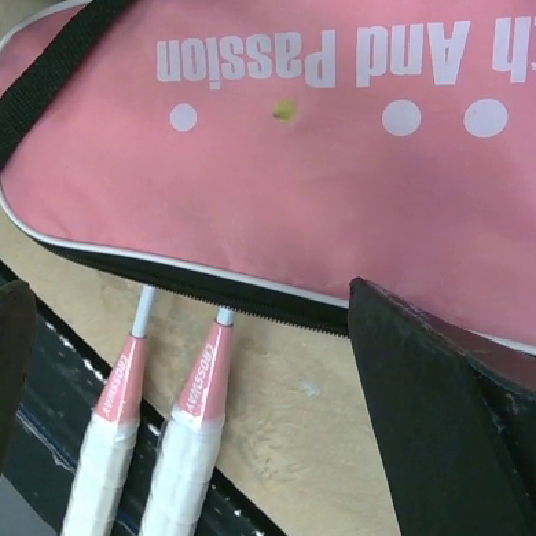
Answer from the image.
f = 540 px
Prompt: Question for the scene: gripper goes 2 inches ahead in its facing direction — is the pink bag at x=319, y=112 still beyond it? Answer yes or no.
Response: Yes

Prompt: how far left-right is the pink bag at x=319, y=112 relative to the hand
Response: 1.7 inches to the right

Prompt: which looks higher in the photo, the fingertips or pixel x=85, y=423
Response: The fingertips

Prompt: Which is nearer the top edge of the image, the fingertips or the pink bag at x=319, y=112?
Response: The pink bag at x=319, y=112

